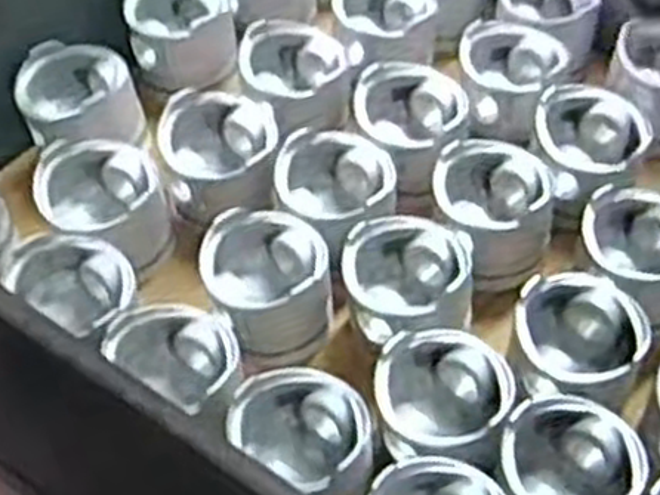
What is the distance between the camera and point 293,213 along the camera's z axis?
909 mm

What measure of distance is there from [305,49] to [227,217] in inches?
9.41

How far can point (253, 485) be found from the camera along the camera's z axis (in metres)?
0.63

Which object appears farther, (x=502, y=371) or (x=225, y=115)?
(x=225, y=115)

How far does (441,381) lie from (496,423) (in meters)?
0.10

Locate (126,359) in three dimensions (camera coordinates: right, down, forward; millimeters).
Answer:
(-167, 94, 875)

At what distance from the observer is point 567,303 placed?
2.790 feet

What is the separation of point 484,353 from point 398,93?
1.099 feet

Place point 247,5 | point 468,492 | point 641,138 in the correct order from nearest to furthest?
point 468,492 < point 641,138 < point 247,5

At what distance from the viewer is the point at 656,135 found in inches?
38.86

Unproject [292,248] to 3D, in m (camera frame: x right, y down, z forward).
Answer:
(-0.031, 0.002, 0.895)

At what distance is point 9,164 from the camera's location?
3.278ft

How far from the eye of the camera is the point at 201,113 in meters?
0.99

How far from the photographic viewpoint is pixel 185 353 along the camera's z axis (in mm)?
855

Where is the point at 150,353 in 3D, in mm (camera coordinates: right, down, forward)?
(-147, 89, 872)

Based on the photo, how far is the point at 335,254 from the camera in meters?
0.88

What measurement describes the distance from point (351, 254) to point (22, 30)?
0.39 meters

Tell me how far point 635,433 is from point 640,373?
56 millimetres

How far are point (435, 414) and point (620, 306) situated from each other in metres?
0.17

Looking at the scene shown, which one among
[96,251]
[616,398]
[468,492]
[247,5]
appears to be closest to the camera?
[468,492]

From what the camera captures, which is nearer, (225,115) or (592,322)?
(592,322)

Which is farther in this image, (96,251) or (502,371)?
(96,251)

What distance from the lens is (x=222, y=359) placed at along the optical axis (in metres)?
0.82
